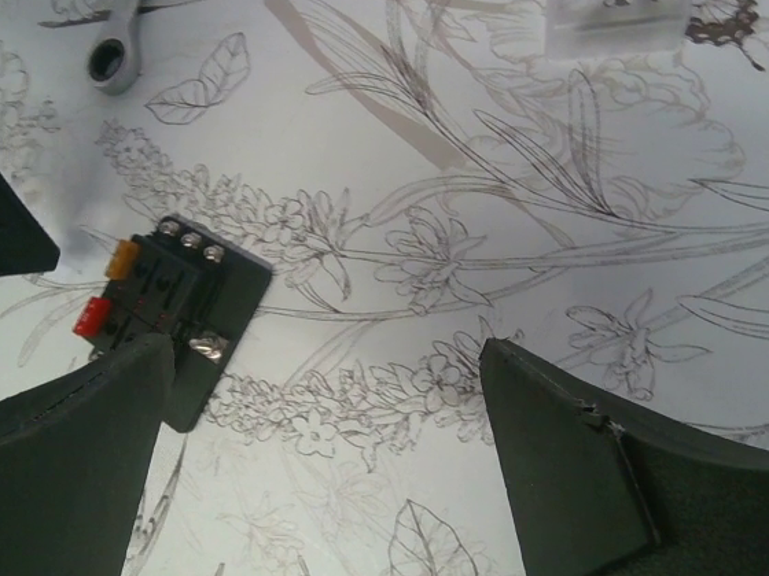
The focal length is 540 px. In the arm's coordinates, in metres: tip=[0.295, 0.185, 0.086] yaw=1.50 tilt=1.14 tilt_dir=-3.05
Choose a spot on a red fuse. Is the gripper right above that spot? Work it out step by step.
Red fuse: pixel (99, 307)
Spot straight below the gripper: (385, 370)
Gap right in the picture ≈ -0.127 m
Gap up in the picture ≈ 0.029 m
Picture right, in the arm's axes = (cos(yaw), sin(yaw)) = (cos(1.50), sin(1.50)) = (0.071, 0.997)
Picture up, in the arm's axes = (-sin(yaw), cos(yaw)) = (-0.997, 0.071)
Move = gap right × picture right + gap up × picture up = -0.127 × (0.071, 0.997) + 0.029 × (-0.997, 0.071) = (-0.038, -0.125) m
Target = tip + move = (0.295, 0.185) + (-0.038, -0.125) = (0.257, 0.060) m
Distance to move = √((-0.038)² + (-0.125)²) = 0.131 m
Lined up (within 0.02 m)? 0.131 ≥ 0.02, so no
